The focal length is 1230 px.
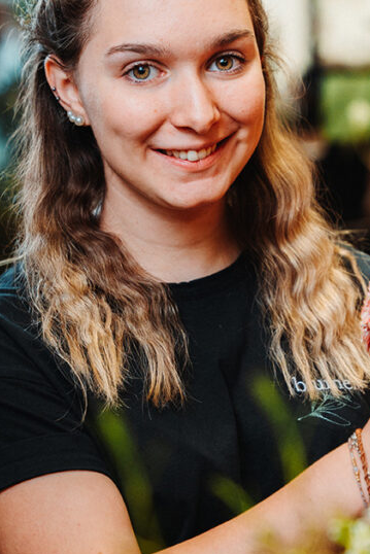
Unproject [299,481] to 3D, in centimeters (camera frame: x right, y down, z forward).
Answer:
(9, 17, 100)

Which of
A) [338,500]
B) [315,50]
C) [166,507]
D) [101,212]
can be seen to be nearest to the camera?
[338,500]

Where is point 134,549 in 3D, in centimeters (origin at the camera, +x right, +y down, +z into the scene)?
(-4, 24, 108)

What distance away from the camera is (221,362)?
132 centimetres

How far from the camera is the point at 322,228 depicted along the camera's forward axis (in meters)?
1.50

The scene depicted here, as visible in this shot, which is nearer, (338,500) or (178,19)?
(338,500)

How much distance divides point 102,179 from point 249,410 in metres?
0.37

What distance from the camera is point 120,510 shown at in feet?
3.64

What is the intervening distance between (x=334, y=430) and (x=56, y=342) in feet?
1.01

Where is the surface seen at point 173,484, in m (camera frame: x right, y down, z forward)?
(-0.01, 0.21, 1.21)

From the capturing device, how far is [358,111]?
6.24 m

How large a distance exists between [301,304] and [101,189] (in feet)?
0.93

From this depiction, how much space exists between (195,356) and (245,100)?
27 cm

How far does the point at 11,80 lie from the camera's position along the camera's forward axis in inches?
322

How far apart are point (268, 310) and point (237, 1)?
1.09 ft

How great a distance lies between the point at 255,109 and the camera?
4.23 feet

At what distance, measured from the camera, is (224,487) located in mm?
1197

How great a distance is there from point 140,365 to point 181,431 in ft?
0.29

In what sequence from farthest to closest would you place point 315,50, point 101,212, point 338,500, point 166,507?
point 315,50 → point 101,212 → point 166,507 → point 338,500

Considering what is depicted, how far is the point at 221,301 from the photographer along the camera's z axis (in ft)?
4.49

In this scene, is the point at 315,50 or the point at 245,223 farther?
the point at 315,50

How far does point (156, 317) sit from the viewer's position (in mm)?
1312

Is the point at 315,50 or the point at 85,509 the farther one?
the point at 315,50
